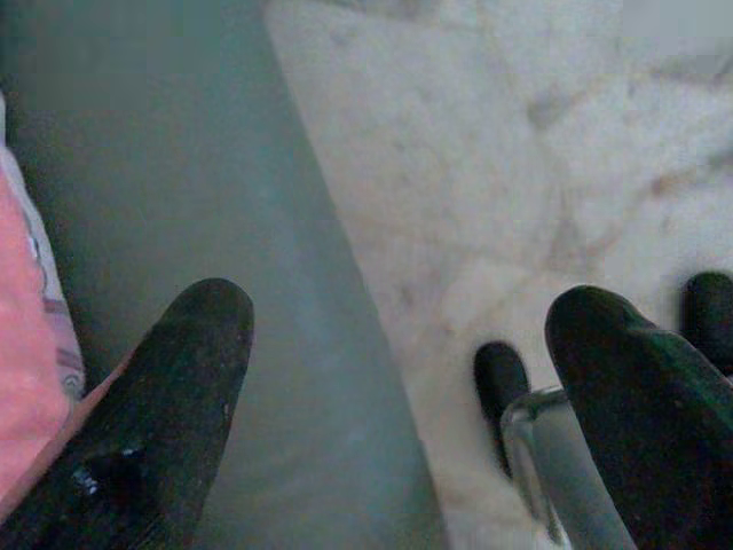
Q1. In this picture, how far from the camera is the surface at (x=471, y=97)? Tell me briefly.
A1. Measured from the camera, the surface at (x=471, y=97) is 66.1 centimetres away.

Q2. How long would a straight line from the surface at (x=464, y=386) to the surface at (x=611, y=164) be? Tell me briefly.
A2. As the crow flies, the surface at (x=464, y=386) to the surface at (x=611, y=164) is 36.9 centimetres.

Q3. Would you say the surface at (x=543, y=174) sits under 85 centimetres away from the camera?
A3. yes

